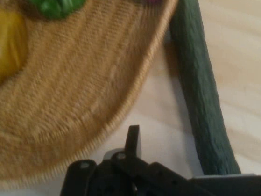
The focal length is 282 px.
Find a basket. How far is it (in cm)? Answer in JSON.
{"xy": [93, 88], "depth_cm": 31.7}
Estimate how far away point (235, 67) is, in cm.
32.4
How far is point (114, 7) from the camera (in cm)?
34.5
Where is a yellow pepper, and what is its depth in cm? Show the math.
Pixel: (9, 47)
Edge pixels: (13, 10), (13, 75)
Span in the image = 75 - 10 = 65 px
Real span: about 7.1 cm
Depth = focal length * real span / span in the image = 282 * 7.1 / 65 = 30.8 cm
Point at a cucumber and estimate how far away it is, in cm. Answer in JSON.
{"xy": [198, 84], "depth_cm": 28.9}
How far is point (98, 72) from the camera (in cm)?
32.3
